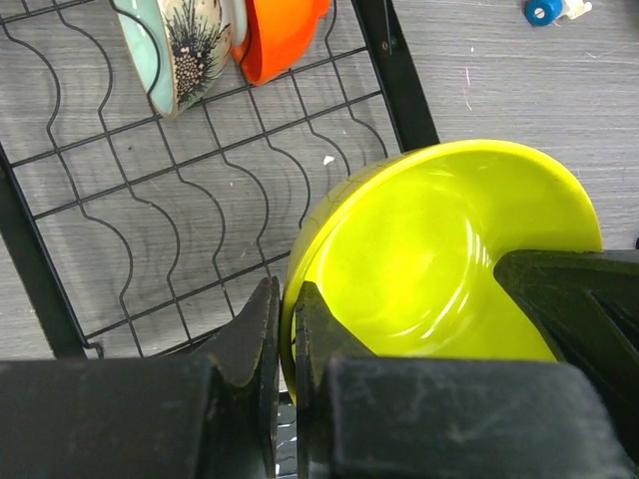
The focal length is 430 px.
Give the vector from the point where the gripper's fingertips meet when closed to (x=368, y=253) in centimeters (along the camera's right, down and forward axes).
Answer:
(3.1, -1.3, 1.9)

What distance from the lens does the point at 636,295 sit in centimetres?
12.9

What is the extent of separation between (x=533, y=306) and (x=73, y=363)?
0.16 metres

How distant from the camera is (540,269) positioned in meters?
0.15

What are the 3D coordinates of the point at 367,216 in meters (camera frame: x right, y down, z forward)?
(0.018, -0.009, 0.160)

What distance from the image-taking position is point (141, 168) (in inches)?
12.44

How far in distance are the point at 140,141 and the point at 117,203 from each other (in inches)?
1.94

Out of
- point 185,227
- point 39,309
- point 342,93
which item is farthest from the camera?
point 342,93

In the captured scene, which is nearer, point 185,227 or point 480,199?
point 480,199

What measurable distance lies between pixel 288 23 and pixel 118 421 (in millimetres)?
262

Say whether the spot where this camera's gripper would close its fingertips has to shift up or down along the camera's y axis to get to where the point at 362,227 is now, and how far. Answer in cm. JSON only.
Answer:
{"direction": "up", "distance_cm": 2.3}

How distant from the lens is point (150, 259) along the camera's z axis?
32.1cm

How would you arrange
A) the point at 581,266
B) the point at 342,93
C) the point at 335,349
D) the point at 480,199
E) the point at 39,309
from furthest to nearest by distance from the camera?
the point at 342,93 → the point at 39,309 → the point at 480,199 → the point at 581,266 → the point at 335,349

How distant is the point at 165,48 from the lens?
21.9cm

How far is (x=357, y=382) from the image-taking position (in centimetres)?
3.9

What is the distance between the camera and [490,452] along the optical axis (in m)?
0.03

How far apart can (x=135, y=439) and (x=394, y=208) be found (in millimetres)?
140

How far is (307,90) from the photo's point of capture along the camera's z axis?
1.156 ft

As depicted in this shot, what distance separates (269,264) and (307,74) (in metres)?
0.16

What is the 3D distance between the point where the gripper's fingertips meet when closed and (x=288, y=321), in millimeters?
26

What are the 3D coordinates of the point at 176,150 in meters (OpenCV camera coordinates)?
(-0.109, -0.068, 0.322)

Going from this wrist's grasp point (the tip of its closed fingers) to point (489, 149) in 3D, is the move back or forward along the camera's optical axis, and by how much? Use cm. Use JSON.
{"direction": "back", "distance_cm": 2.2}

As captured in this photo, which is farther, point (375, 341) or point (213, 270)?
point (213, 270)

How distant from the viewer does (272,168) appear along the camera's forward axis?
1.132 feet

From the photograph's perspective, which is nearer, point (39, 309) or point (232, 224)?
point (39, 309)

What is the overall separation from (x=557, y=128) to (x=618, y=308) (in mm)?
346

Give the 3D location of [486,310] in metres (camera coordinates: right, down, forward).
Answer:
(0.069, 0.030, 0.183)
